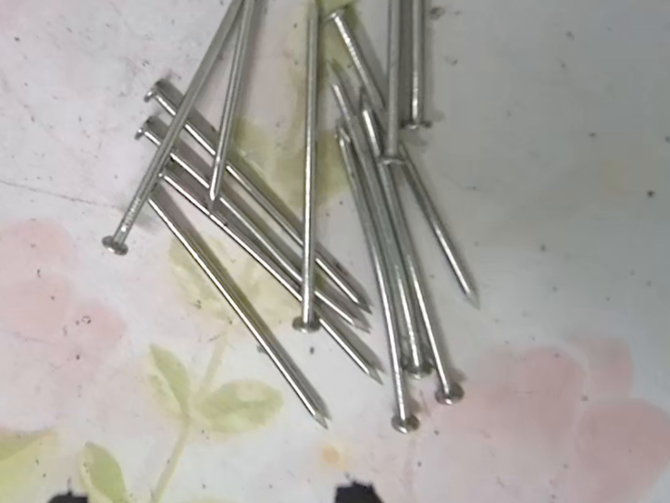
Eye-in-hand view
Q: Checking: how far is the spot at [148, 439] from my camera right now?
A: around 17.9 centimetres
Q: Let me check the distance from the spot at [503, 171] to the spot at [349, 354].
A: around 5.6 centimetres
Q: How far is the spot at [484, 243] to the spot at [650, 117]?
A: around 4.2 centimetres
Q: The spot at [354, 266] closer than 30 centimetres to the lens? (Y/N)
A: Y
